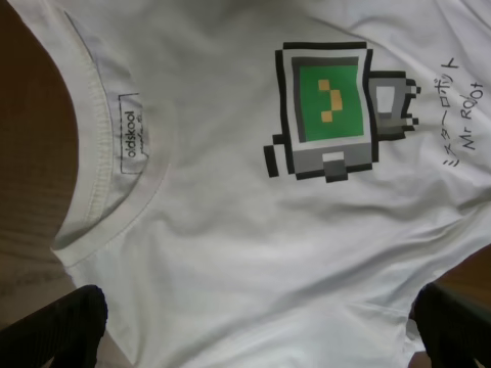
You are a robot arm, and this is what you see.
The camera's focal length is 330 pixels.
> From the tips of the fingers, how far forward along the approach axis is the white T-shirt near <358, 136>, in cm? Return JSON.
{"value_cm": 20.5}
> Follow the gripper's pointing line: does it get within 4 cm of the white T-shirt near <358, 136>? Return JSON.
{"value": false}
